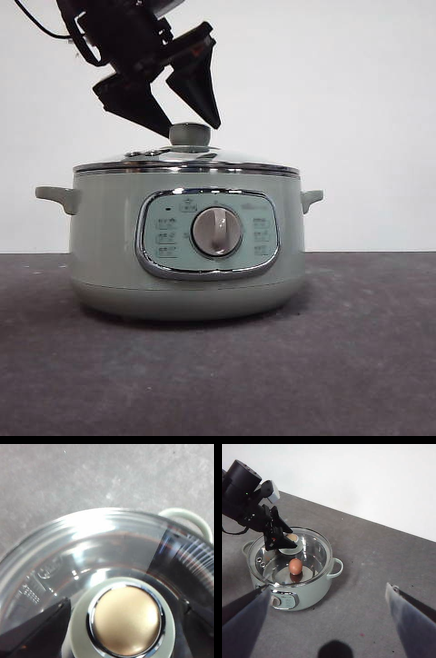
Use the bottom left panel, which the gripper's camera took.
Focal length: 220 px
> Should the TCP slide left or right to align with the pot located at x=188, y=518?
Right.
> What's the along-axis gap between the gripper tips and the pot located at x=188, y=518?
About 0.141 m.
